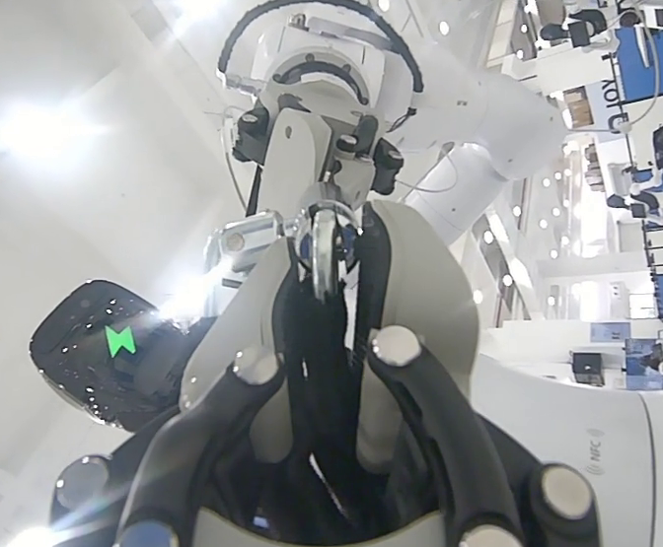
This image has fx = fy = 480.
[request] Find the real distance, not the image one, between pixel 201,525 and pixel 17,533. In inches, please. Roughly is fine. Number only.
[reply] 160
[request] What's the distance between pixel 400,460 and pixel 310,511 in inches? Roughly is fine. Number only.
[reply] 1
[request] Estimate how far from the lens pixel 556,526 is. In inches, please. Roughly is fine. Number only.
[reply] 3
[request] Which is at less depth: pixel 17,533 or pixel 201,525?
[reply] pixel 201,525
